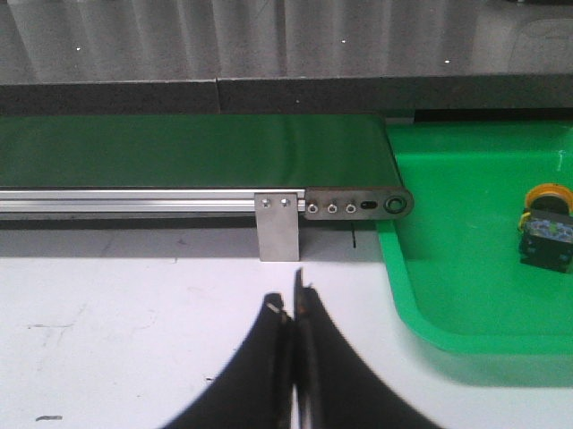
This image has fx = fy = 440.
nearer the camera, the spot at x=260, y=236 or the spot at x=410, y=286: The spot at x=410, y=286.
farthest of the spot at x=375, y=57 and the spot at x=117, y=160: The spot at x=375, y=57.
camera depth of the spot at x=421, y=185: 467 mm.
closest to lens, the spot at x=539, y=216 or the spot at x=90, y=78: The spot at x=539, y=216.
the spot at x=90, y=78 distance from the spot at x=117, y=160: 186 mm.
